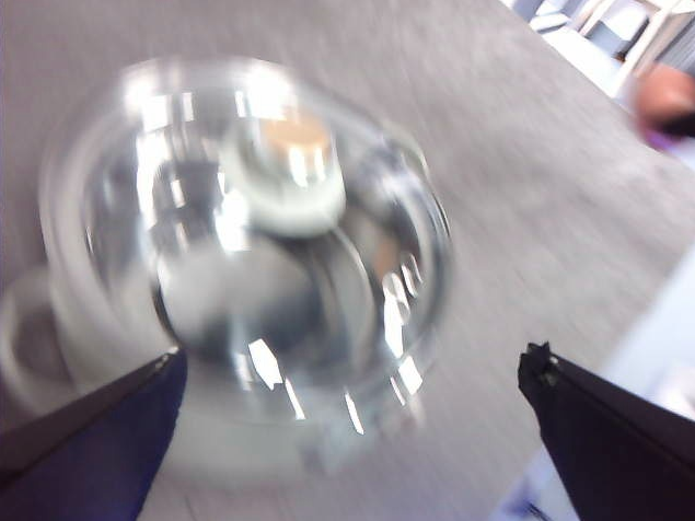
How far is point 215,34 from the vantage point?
1.993 feet

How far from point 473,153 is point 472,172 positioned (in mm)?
38

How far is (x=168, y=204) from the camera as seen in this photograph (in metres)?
0.344

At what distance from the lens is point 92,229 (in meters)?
0.280

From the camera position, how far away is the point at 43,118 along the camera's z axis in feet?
1.504

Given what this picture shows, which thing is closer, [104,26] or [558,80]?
[104,26]

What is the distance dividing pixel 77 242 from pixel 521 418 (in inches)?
9.66

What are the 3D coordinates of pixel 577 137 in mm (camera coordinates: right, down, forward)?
(360, -193, 776)

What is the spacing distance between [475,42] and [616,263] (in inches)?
17.33

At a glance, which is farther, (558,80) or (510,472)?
(558,80)

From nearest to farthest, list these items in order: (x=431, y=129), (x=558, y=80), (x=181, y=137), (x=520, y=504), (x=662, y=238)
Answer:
(x=520, y=504), (x=181, y=137), (x=431, y=129), (x=662, y=238), (x=558, y=80)

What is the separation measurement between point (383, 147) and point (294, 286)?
142mm

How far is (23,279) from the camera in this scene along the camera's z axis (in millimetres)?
374

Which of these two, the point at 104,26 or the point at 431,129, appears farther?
the point at 431,129

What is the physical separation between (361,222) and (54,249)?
214 mm

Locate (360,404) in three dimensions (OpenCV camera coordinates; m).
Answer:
(0.007, 0.075, 0.260)

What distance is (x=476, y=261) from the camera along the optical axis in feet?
1.789

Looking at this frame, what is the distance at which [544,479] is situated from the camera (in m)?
0.077

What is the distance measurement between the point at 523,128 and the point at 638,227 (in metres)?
0.213

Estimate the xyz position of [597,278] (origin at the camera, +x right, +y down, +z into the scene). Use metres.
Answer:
(0.303, 0.022, 0.601)

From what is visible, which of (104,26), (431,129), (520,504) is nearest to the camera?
(520,504)

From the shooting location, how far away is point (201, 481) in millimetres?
89

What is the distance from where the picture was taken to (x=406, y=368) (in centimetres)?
28.1
